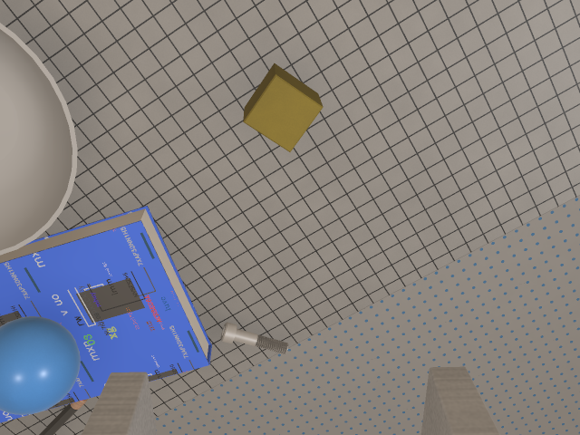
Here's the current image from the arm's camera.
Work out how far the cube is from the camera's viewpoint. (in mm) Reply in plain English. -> Its depth is about 358 mm.
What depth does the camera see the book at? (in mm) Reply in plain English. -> Depth: 426 mm.
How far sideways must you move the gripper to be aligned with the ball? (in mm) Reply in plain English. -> Probably 163 mm left.
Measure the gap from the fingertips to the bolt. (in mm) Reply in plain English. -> My estimate: 352 mm.
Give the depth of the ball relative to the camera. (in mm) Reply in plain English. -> Somewhere near 379 mm.
